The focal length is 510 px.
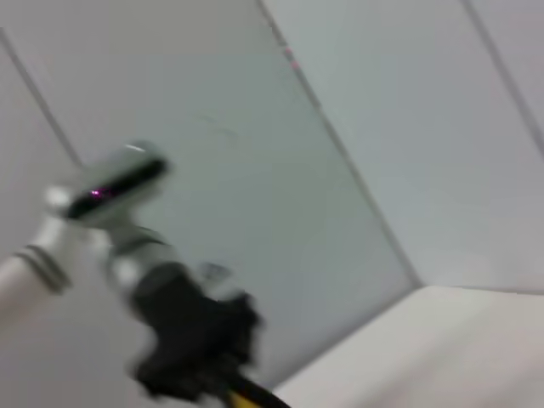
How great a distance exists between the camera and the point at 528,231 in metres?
0.669

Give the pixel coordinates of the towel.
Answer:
(248,396)

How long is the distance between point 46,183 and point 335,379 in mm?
530

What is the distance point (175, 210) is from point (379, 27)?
1.332 ft

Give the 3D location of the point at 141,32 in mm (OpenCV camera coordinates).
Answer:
(-218, -277, 831)

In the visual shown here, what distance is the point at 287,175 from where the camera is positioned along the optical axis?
86.4cm

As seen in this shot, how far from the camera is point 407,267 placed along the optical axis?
92.7 cm

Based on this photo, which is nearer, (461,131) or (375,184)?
(461,131)

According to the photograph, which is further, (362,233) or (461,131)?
(362,233)

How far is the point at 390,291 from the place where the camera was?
90.9 centimetres

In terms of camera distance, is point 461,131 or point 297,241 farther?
point 297,241

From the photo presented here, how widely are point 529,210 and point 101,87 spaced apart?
64.1 cm

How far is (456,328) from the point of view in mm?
746

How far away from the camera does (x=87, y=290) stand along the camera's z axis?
795mm

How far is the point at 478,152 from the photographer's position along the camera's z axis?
658 millimetres

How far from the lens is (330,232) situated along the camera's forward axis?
2.881 ft

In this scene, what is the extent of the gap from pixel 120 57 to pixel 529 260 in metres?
0.672

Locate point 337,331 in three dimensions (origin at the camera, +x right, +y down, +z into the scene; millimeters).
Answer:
(100, 213, 874)
